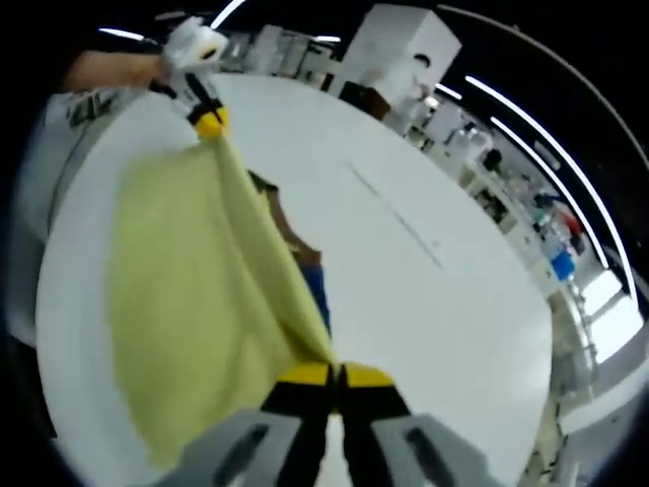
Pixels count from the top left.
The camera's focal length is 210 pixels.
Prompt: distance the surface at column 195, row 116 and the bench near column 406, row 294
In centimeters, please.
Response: 35.5

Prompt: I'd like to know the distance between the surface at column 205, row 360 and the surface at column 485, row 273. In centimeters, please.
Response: 49.1

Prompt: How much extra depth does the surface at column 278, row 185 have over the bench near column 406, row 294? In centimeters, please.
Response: 3.7

